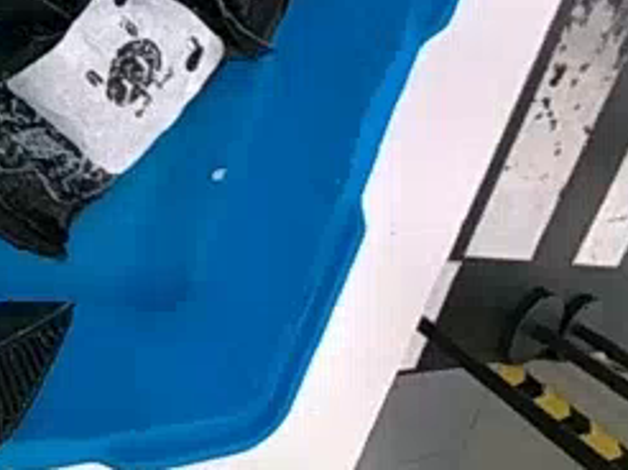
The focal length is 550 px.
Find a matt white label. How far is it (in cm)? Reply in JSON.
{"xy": [111, 85], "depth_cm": 19.3}
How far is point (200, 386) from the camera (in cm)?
25.5
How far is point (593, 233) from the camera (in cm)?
220.6
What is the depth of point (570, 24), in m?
1.623
